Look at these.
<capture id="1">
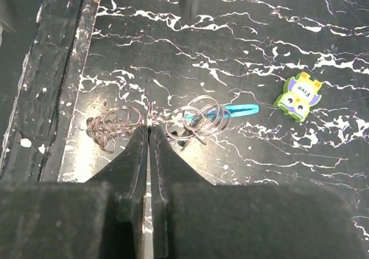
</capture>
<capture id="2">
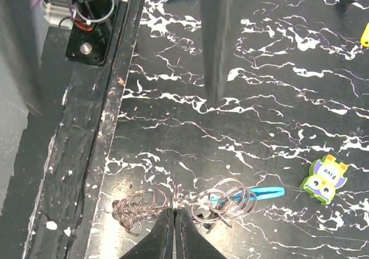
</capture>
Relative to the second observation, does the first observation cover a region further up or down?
down
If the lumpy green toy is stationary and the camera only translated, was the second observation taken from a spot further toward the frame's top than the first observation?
yes
